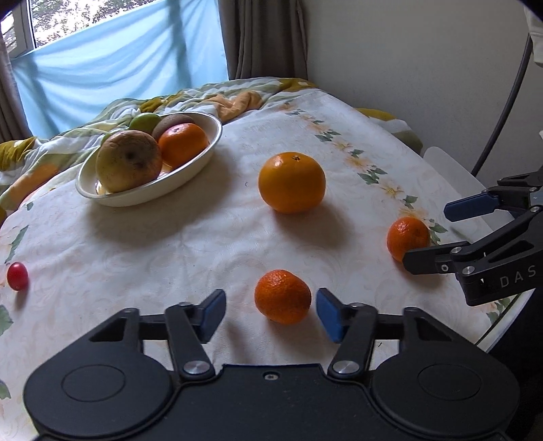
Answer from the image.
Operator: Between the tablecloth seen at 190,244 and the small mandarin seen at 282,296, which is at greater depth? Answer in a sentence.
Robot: I'd go with the tablecloth.
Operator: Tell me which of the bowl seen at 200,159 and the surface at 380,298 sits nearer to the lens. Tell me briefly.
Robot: Should be the surface at 380,298.
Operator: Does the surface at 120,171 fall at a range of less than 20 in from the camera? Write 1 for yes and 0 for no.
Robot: 1
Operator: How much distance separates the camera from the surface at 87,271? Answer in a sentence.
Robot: I'd say 7.3 in.
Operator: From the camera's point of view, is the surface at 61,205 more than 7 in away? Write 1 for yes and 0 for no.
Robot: 1
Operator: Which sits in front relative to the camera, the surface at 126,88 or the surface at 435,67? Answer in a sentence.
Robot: The surface at 435,67 is nearer.
